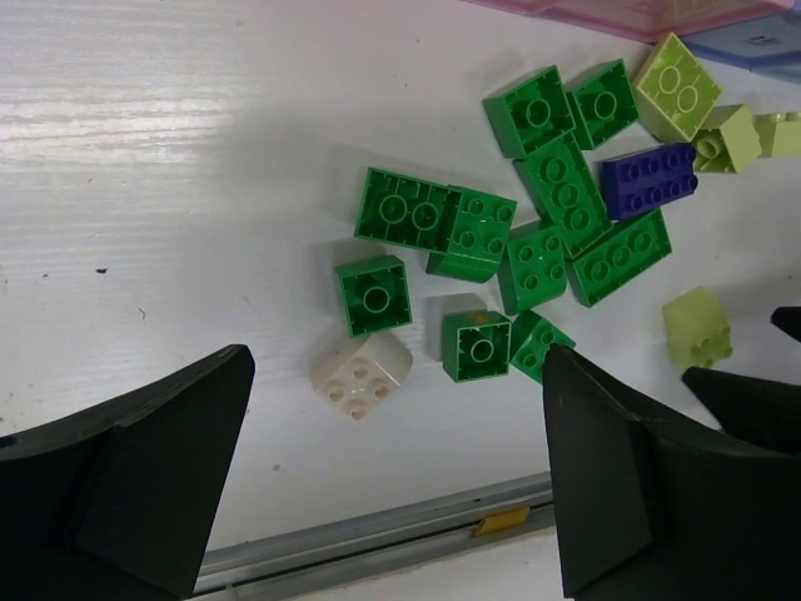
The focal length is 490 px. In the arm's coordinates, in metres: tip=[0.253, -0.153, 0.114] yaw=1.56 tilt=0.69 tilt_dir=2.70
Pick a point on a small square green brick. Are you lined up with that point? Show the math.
Small square green brick: pixel (373, 288)
Where the gripper would land if lowered straight down: (321, 285)
Gap right in the picture ~ 0.020 m
Gap up in the picture ~ 0.002 m
Picture right, in the arm's axes = (cos(yaw), sin(yaw)) = (cos(1.56), sin(1.56)) = (0.011, 1.000)
Picture up, in the arm's axes = (-sin(yaw), cos(yaw)) = (-1.000, 0.011)
Move = gap right * picture right + gap up * picture up = 0.020 * (0.011, 1.000) + 0.002 * (-1.000, 0.011) = (-0.002, 0.020) m
Goal = tip + move = (0.253, -0.153) + (-0.002, 0.020) = (0.251, -0.133) m
Distance to move = sqrt((-0.002)**2 + 0.020**2) = 0.02010 m
Lined up (within 0.02 m)? 0.02010 >= 0.02, so no
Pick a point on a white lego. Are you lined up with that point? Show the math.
White lego: pixel (366, 368)
Where the gripper would land if lowered straight down: (321, 285)
Gap right in the picture ~ 0.017 m
Gap up in the picture ~ -0.039 m
Picture right, in the arm's axes = (cos(yaw), sin(yaw)) = (cos(1.56), sin(1.56)) = (0.011, 1.000)
Picture up, in the arm's axes = (-sin(yaw), cos(yaw)) = (-1.000, 0.011)
Move = gap right * picture right + gap up * picture up = 0.017 * (0.011, 1.000) + (-0.039) * (-1.000, 0.011) = (0.039, 0.017) m
Goal = tip + move = (0.253, -0.153) + (0.039, 0.017) = (0.292, -0.136) m
Distance to move = sqrt(0.039**2 + 0.017**2) = 0.043 m
Lined up (within 0.02 m)? 0.043 >= 0.02, so no
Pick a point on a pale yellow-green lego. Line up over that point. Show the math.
Pale yellow-green lego: pixel (696, 318)
Where the gripper would land if lowered straight down: (321, 285)
Gap right in the picture ~ 0.231 m
Gap up in the picture ~ -0.032 m
Picture right, in the arm's axes = (cos(yaw), sin(yaw)) = (cos(1.56), sin(1.56)) = (0.011, 1.000)
Picture up, in the arm's axes = (-sin(yaw), cos(yaw)) = (-1.000, 0.011)
Move = gap right * picture right + gap up * picture up = 0.231 * (0.011, 1.000) + (-0.032) * (-1.000, 0.011) = (0.035, 0.231) m
Goal = tip + move = (0.253, -0.153) + (0.035, 0.231) = (0.288, 0.078) m
Distance to move = sqrt(0.035**2 + 0.231**2) = 0.234 m
Lined up before the move (within 0.02 m)? 0.234 >= 0.02, so no
